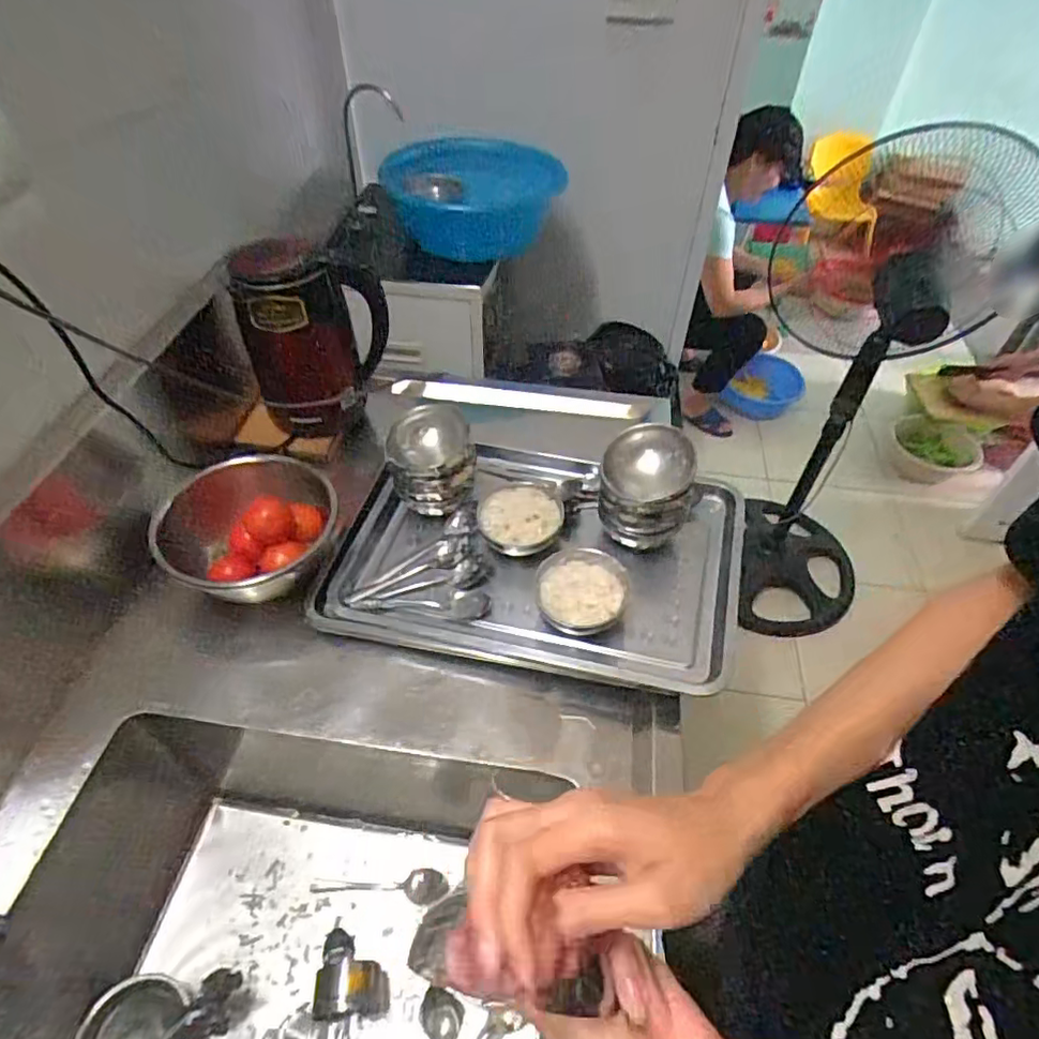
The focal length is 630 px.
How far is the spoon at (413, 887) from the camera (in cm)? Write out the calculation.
Edges: (314, 894), (444, 875)
Physical span across the view ≈ 16.9 cm
Span in pixels = √((444 − 314)² + (894 − 875)²) = 131 px
Distance from the camera = focal length × physical span / span in pixels = 630 × 16.9 / 131 = 81.3 cm
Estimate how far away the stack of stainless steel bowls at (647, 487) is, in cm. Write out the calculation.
Edges: (647, 423), (647, 551)
Physical span across the view ≈ 15.8 cm
Span in pixels = 551 − 423 = 128 px
Distance from the camera = focal length × physical span / span in pixels = 630 × 15.8 / 128 = 77.8 cm
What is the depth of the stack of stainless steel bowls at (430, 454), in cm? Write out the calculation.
Edges: (432, 403), (432, 517)
Physical span across the view ≈ 14.9 cm
Span in pixels = 517 − 403 = 114 px
Distance from the camera = focal length × physical span / span in pixels = 630 × 14.9 / 114 = 82.3 cm
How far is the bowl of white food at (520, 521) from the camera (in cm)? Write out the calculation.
Edges: (476, 521), (564, 521)
Physical span across the view ≈ 11.1 cm
Span in pixels = 564 − 476 = 88 px
Distance from the camera = focal length × physical span / span in pixels = 630 × 11.1 / 88 = 79.5 cm
